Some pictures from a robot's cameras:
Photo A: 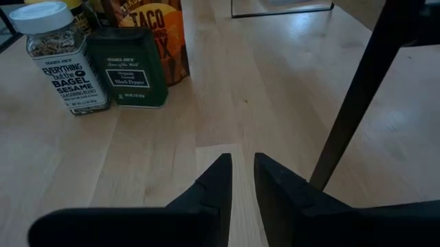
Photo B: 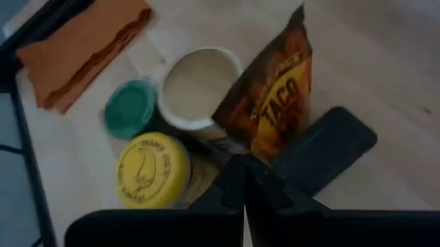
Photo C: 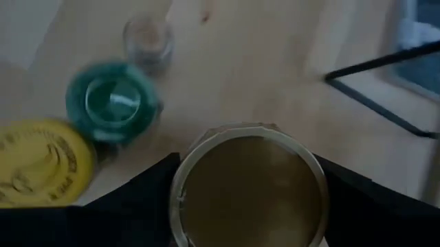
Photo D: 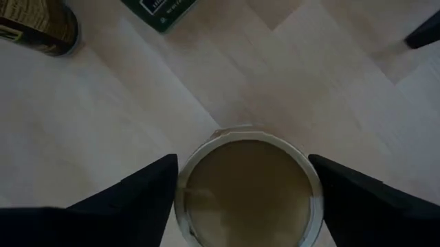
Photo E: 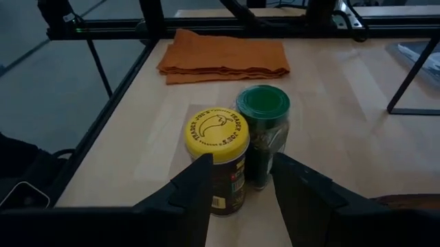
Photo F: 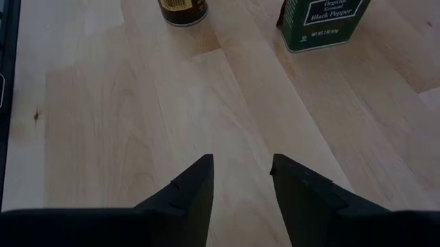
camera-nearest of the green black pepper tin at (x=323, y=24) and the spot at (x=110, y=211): spot at (x=110, y=211)
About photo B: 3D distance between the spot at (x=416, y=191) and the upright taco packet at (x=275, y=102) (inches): 5.5
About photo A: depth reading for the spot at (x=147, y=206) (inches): 6.9
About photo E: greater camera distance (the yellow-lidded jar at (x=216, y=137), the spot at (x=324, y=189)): yellow-lidded jar at (x=216, y=137)
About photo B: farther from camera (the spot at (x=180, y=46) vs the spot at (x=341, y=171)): spot at (x=180, y=46)
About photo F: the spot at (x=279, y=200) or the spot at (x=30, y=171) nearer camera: spot at (x=279, y=200)
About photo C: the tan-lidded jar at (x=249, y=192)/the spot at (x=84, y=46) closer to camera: tan-lidded jar at (x=249, y=192)
